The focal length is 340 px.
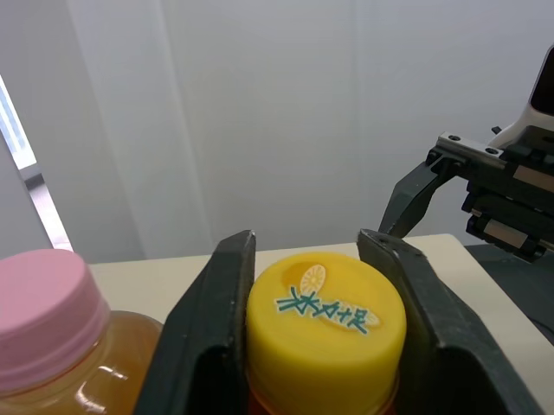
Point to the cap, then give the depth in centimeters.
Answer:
(325,319), 6.3 centimeters

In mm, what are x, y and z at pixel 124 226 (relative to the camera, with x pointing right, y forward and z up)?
(-366, 811, -44)

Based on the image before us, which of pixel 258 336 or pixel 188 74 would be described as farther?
pixel 188 74

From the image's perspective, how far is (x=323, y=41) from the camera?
782 mm

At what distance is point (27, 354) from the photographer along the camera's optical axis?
78mm

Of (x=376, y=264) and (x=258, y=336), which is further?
(x=376, y=264)

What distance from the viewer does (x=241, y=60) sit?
0.777 meters

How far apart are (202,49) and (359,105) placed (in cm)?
39.3

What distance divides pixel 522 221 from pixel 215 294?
0.163m

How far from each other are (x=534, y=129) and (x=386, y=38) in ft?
2.459

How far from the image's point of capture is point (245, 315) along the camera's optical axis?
0.224 ft

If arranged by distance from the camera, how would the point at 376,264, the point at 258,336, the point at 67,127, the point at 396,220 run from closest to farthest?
1. the point at 258,336
2. the point at 376,264
3. the point at 396,220
4. the point at 67,127

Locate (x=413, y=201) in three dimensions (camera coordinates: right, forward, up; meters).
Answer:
(0.063, 0.157, 0.003)

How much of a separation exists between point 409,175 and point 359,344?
130mm

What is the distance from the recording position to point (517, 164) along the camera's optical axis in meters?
0.156

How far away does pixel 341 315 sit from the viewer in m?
0.064

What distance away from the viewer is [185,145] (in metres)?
0.811

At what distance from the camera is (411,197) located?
0.157m
